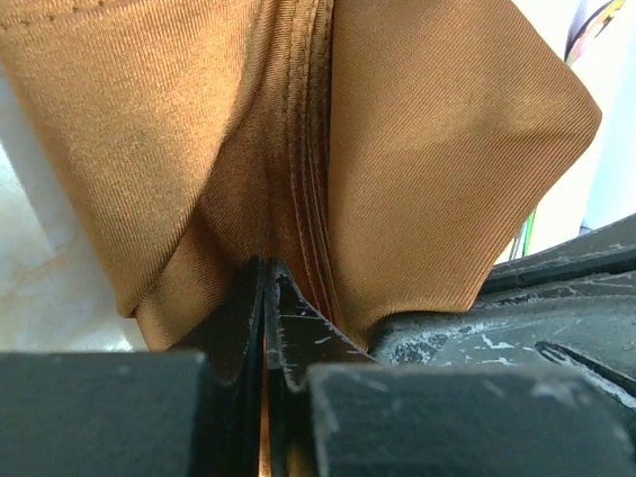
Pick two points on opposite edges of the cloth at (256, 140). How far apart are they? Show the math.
Physical size ≈ 11.1 cm
Edge pixels: (44, 145), (593, 133)
Size in the image = sqrt((593 - 44)^2 + (145 - 133)^2) = 549 px
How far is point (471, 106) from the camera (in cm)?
10.5
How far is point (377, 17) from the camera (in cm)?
11.4
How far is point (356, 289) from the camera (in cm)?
11.4
